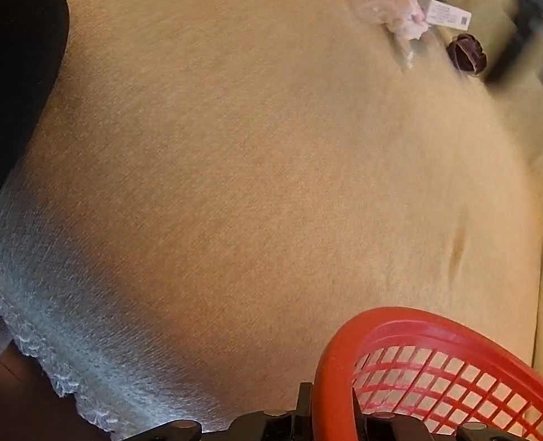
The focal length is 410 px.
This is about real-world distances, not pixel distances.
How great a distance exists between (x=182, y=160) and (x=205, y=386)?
0.344 ft

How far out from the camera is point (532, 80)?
509 mm

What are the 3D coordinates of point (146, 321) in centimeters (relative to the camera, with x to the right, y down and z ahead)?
(-5.6, 4.3, 17.4)

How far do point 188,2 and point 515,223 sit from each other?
48.4 cm

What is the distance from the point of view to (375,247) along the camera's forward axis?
0.849ft

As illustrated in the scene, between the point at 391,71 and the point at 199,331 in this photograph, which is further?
the point at 391,71

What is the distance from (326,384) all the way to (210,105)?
151 mm

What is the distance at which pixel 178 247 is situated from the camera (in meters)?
0.178

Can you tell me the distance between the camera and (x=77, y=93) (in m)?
0.162

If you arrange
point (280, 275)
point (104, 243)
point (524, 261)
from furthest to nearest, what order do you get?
point (524, 261)
point (280, 275)
point (104, 243)

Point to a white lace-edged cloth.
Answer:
(43, 347)

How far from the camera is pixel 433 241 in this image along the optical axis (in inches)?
12.22

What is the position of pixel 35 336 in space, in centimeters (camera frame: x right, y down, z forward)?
(-21.7, 9.3, 32.3)

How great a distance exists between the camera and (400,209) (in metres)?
0.290

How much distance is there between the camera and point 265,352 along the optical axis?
0.191m

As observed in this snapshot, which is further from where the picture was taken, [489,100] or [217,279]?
[489,100]

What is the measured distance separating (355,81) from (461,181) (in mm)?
165

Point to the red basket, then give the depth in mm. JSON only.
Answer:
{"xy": [439, 372], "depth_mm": 181}

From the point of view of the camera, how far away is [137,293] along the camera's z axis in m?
0.171
